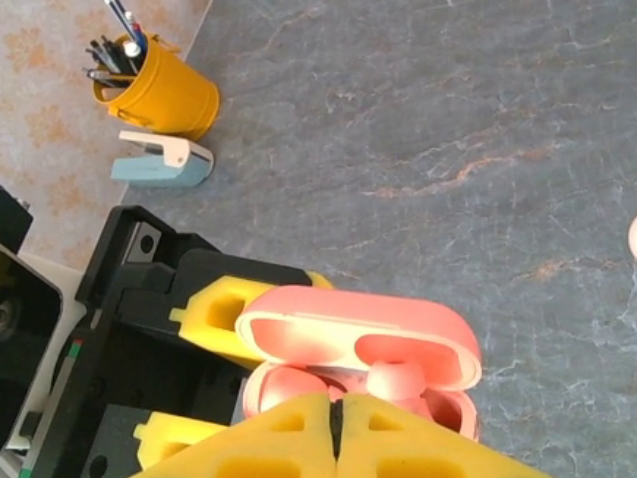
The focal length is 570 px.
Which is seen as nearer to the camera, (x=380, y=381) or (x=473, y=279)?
(x=380, y=381)

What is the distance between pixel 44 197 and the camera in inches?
29.75

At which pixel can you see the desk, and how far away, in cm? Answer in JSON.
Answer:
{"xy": [526, 79], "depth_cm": 48.8}

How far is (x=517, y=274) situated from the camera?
0.444 meters

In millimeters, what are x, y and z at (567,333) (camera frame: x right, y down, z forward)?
(181, 69, 412)

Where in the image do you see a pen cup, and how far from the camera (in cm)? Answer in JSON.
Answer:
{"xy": [160, 85], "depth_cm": 63.3}

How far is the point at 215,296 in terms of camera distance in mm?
165

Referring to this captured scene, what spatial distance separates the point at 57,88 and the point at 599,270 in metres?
0.665

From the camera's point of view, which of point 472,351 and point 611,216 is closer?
point 472,351

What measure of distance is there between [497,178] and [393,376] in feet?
1.250

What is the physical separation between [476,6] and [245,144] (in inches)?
11.48

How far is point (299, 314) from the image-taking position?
5.29 inches

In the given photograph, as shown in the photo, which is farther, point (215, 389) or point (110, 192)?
point (110, 192)

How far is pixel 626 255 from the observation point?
0.404 metres

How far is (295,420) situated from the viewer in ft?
0.270

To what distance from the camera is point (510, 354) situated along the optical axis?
1.410ft

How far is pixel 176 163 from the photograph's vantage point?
65.2cm

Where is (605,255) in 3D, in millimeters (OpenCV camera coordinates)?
(211, 12, 412)

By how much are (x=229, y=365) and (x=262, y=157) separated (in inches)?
17.76
